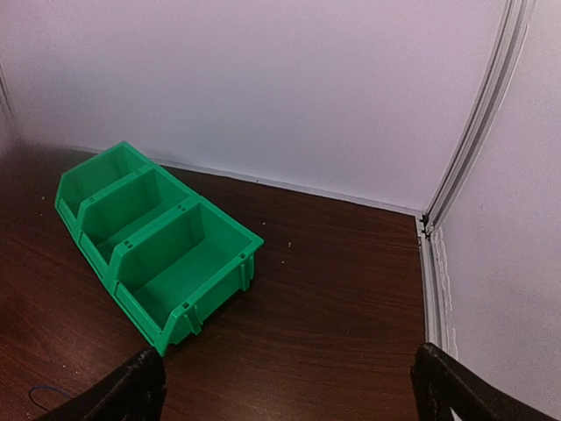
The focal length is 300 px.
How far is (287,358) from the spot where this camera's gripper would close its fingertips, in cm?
26.8

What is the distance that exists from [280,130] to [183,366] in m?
0.404

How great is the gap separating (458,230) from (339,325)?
0.849 feet

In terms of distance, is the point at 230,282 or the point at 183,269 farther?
the point at 183,269

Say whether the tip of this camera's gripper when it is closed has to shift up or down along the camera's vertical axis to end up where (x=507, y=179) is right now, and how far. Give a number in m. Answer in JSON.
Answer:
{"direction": "up", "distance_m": 0.093}

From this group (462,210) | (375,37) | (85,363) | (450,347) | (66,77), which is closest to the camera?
(85,363)

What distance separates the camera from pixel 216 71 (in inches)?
18.34

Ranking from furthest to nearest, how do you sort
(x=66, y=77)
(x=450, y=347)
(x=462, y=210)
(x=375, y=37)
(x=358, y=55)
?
(x=66, y=77)
(x=462, y=210)
(x=358, y=55)
(x=375, y=37)
(x=450, y=347)

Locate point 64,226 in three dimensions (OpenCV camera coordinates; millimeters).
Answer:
(-400, 33, 438)

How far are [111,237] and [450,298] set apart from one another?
21.56 inches

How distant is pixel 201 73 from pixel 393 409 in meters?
0.581

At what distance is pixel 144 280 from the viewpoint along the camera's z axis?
0.371 meters

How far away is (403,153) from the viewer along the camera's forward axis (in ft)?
1.605

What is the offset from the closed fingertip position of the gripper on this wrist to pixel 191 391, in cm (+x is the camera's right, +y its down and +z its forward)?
(-10.8, 15.4, 19.3)

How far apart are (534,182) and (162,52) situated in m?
0.599

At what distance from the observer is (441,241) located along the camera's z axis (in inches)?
19.26

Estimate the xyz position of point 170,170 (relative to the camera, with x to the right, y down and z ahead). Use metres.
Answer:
(-0.234, -0.078, 0.578)

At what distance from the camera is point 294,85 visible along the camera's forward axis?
0.457 metres

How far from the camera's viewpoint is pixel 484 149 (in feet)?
1.288

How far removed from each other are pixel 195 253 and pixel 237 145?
235 mm

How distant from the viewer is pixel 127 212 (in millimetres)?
439

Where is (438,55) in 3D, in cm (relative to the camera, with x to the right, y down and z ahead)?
(23.1, -23.0, 36.5)

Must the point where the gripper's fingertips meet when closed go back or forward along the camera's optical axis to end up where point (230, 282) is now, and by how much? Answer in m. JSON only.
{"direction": "forward", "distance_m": 0.254}

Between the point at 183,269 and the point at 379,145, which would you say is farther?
the point at 379,145

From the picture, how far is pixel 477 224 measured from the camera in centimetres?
38.0

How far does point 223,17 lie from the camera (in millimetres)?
398

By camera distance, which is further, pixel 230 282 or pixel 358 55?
pixel 358 55
